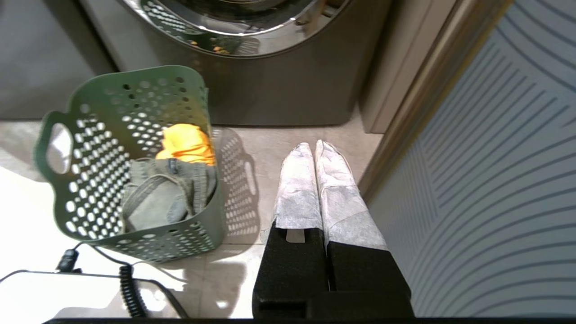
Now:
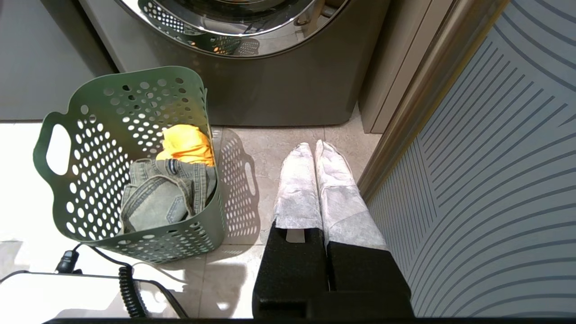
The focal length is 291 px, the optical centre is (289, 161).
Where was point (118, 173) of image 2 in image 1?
[118, 172]
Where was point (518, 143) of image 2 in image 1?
[520, 144]
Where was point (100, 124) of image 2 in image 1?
[100, 123]
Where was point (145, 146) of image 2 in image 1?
[145, 145]
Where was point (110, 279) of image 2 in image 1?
[111, 278]
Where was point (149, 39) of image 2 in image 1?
[149, 38]
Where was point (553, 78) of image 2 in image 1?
[556, 79]
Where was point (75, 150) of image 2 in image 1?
[76, 149]
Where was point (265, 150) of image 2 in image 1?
[265, 150]
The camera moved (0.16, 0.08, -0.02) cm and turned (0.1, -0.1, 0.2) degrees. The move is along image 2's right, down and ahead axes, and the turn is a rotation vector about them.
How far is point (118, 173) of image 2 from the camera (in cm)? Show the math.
Same point in image 1: (118, 172)
Lens distortion: small
With the camera's turn undone = (118, 172) rotated by (-0.1, 0.1, -0.2) degrees = (119, 173)
Parallax in x = 119 − 118 = 1 px, too small to triangulate
Depth by eye ≈ 70.7 cm
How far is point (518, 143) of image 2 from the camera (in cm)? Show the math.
Same point in image 1: (520, 144)
Lens distortion: small
With the camera's turn undone = (520, 144) rotated by (-0.1, 0.1, -0.2) degrees = (521, 144)
Parallax in x = 521 − 518 = 3 px, too small to triangulate
Depth by eye ≈ 24.1 cm
